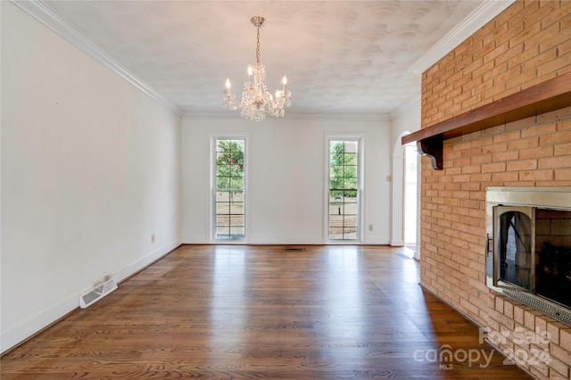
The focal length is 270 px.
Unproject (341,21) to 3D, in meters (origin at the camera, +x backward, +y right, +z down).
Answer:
(-2.24, 0.46, -1.40)

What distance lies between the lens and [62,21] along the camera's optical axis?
2254 mm

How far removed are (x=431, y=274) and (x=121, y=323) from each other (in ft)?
9.95

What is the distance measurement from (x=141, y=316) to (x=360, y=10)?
10.4 feet

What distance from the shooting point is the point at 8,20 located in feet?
6.21

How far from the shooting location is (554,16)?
5.21 ft

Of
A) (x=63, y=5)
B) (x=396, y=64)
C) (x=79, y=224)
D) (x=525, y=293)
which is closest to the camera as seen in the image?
(x=525, y=293)

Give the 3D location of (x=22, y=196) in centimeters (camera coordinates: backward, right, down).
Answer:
(-199, -194, 5)

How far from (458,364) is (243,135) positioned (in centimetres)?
453

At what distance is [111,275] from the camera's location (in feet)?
10.0

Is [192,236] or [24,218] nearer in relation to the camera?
[24,218]

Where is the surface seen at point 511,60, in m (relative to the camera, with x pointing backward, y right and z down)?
(-1.88, 1.58, -0.90)

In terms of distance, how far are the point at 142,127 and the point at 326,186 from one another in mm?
3286

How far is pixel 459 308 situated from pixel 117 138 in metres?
3.98

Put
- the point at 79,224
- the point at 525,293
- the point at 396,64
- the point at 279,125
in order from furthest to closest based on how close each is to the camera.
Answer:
the point at 279,125 > the point at 396,64 > the point at 79,224 > the point at 525,293

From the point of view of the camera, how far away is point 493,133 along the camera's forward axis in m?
2.05

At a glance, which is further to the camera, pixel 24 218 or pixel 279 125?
pixel 279 125

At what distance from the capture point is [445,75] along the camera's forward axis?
2.63 m

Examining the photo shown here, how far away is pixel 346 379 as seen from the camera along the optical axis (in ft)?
5.42

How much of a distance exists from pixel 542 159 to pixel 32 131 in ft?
11.6

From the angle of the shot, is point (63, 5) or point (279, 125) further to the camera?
point (279, 125)

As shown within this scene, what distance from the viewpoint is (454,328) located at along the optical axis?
2201mm

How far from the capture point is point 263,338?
2.07 m
